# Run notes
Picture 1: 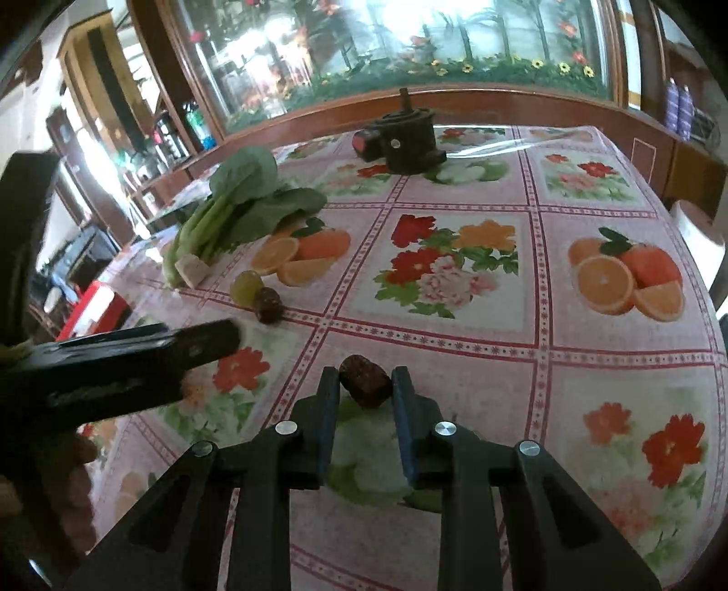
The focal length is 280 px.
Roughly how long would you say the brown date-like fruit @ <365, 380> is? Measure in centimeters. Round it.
3 cm
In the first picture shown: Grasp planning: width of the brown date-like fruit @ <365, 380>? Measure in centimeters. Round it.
2 cm
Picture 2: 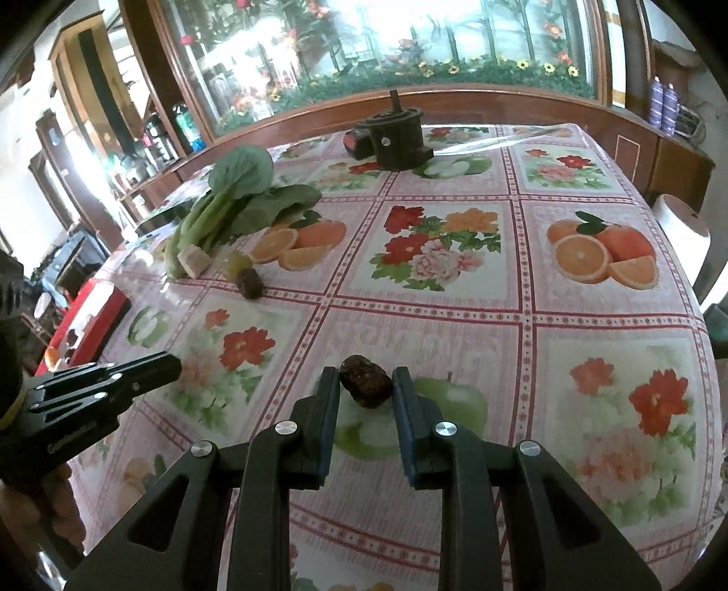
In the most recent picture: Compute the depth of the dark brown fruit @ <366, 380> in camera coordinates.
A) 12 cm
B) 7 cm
A)
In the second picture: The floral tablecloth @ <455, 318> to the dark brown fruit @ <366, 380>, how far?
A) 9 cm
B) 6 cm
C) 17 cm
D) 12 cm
B)
